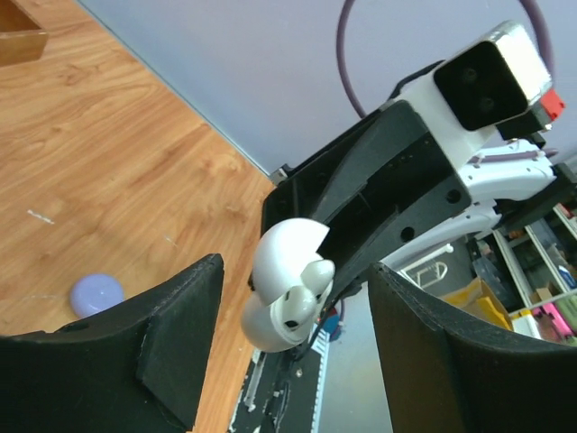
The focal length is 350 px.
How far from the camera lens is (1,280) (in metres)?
0.314

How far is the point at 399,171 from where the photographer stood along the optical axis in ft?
0.660

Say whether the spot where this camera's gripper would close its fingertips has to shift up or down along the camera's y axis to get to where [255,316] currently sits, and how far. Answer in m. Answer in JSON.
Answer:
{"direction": "down", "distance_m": 0.018}

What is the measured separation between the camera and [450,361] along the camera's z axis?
0.067 m

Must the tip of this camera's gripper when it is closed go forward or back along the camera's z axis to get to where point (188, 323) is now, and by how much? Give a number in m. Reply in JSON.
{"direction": "back", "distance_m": 0.045}

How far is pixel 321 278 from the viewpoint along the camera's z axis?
0.435 ft

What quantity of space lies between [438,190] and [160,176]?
1.428ft

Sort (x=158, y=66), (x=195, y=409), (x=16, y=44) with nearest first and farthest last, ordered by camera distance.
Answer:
(x=195, y=409) → (x=16, y=44) → (x=158, y=66)

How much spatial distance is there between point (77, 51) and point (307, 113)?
16.33 inches

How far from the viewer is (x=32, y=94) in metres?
0.443

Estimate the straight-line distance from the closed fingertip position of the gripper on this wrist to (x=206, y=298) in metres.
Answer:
0.041

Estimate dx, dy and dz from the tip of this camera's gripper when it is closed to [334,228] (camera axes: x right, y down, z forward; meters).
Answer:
(0.026, -0.013, 0.069)

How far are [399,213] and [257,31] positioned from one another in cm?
60.5

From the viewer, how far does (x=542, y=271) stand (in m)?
3.956

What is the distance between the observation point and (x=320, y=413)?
485 millimetres

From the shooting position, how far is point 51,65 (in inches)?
19.30

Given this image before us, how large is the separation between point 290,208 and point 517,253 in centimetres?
497.8

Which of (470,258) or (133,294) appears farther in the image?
(470,258)

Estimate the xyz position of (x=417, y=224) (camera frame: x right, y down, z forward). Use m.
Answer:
(0.066, 0.002, 0.188)

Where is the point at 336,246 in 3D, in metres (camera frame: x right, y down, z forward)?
(0.024, 0.015, 0.202)

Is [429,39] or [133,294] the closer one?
[133,294]

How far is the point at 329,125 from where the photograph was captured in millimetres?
738

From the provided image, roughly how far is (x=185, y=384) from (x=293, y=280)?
4.9 centimetres

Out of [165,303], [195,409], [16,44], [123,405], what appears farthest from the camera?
[16,44]

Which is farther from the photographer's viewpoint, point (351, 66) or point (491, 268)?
point (491, 268)

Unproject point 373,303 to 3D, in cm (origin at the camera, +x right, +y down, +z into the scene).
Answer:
(3.0, 3.2, 13.3)

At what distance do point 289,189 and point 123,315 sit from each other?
0.455ft
